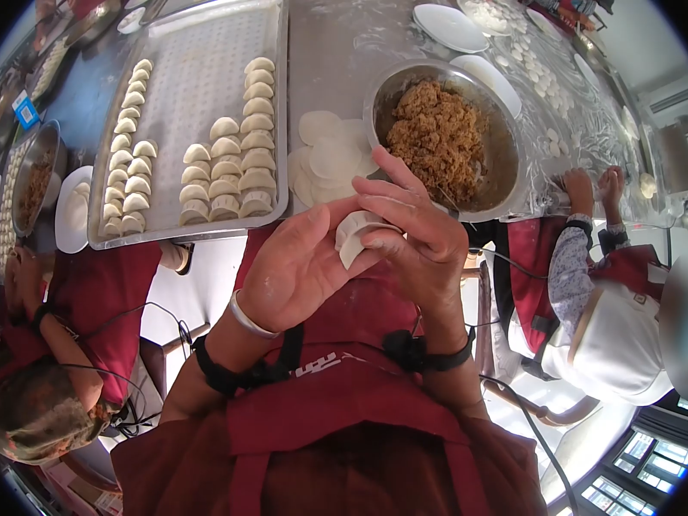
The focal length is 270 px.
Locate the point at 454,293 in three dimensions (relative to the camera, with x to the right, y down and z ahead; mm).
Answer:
(100, 33, 225)

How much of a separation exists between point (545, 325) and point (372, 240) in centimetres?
48.4

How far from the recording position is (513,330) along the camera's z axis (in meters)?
0.510

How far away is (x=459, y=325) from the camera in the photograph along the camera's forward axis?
0.250 meters

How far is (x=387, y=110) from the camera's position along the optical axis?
400 mm

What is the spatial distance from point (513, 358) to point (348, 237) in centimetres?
62.0

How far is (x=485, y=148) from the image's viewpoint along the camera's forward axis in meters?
0.421

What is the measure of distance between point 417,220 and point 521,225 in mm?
510

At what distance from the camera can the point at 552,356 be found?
0.396m

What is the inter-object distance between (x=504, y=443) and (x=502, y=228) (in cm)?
54.5

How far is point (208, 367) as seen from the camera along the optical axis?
234 mm

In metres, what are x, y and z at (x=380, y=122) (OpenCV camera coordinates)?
(0.061, -0.224, 0.395)

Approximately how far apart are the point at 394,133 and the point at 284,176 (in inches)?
7.33

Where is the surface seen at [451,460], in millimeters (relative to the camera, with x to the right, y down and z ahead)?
(92, 171, 163)

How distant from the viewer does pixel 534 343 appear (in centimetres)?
45.5

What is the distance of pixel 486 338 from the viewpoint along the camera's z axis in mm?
627

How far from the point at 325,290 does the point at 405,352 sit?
128mm

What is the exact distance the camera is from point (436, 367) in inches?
10.94
